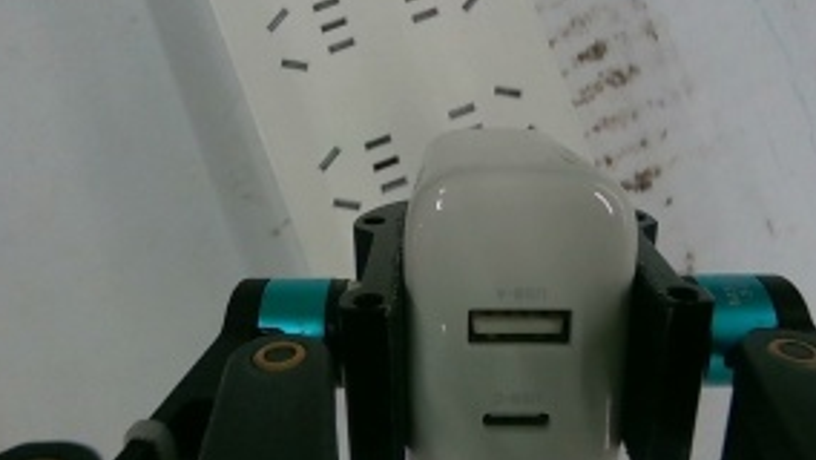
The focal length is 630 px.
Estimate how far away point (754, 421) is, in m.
0.066
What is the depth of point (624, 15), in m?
0.208
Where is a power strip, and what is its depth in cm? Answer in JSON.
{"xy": [380, 30], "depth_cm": 17.6}
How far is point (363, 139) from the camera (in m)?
0.176
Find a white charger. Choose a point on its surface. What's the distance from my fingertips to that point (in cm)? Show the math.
Where the fingertips would meet: at (482, 251), depth ≈ 11.2 cm
White charger: at (521, 225), depth ≈ 8.0 cm
Ahead = object depth - fingertip depth = 8.0 - 11.2 = -3.2 cm
Right of the fingertips ≈ 0.3 cm
Down from the fingertips ≈ -0.5 cm
Straight-line distance = √(ahead² + right² + down²) = √((-3.2)² + 0.3² + (-0.5)²) = 3.3 cm
